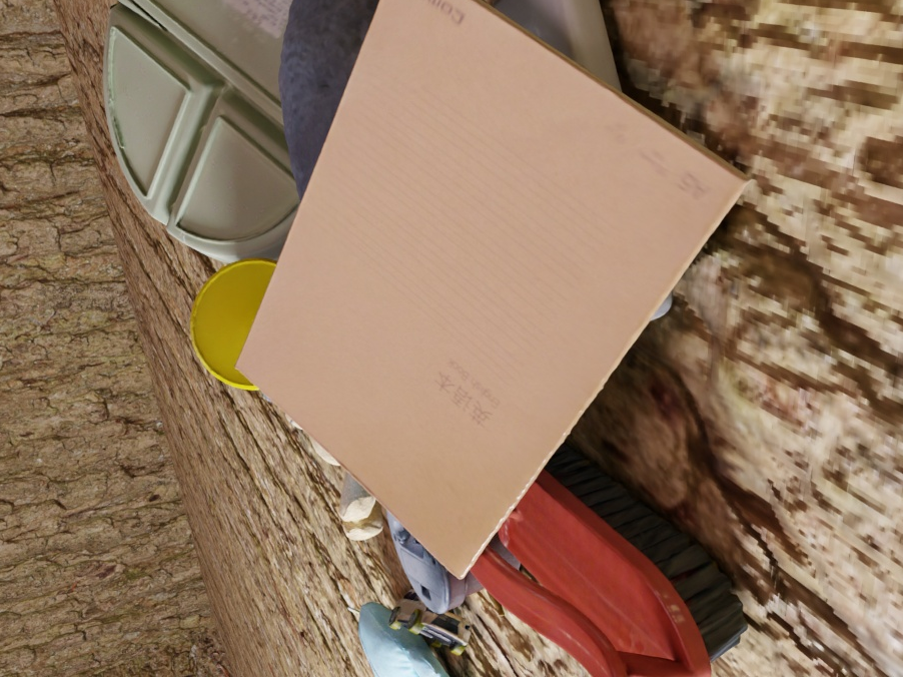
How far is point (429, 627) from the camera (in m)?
0.65
